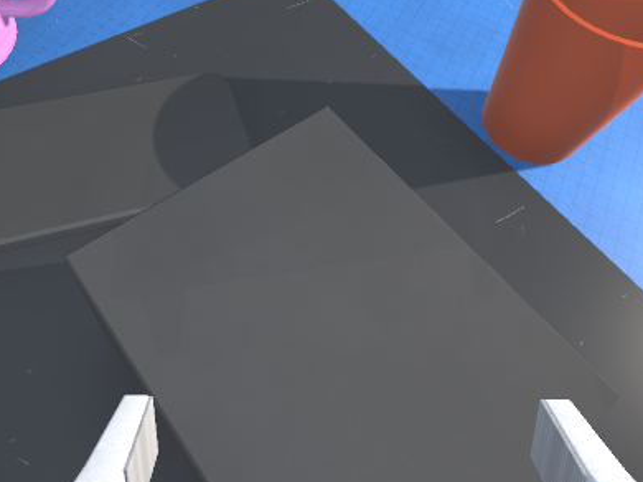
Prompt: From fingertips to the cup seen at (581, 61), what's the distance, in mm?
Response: 191 millimetres

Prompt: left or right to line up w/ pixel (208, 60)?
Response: left

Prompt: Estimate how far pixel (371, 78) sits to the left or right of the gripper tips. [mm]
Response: 34 millimetres to the right

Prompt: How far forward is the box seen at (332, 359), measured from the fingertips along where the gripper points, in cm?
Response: 2.9 centimetres

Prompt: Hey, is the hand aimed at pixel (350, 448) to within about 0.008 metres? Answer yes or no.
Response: no

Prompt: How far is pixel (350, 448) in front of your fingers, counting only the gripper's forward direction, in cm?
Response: 1.2 centimetres

